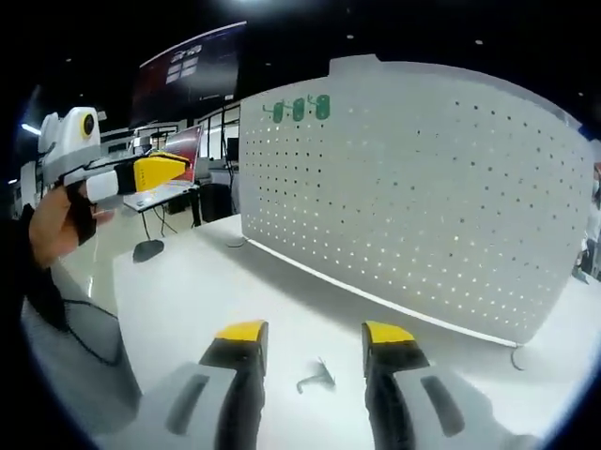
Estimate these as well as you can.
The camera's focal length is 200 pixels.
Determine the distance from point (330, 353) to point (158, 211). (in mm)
Measured point to point, point (330, 353) and point (158, 211) are 4187 mm apart.
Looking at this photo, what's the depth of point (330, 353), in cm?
Point (330, 353) appears at a camera distance of 22.4 cm.
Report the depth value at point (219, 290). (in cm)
Point (219, 290) has a depth from the camera of 32.6 cm.
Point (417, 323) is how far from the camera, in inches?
From the viewpoint of this photo, point (417, 323) is 10.5 in away.
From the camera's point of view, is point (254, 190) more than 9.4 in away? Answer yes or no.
Yes
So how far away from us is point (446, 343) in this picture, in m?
From the lens, point (446, 343) is about 0.218 m away.
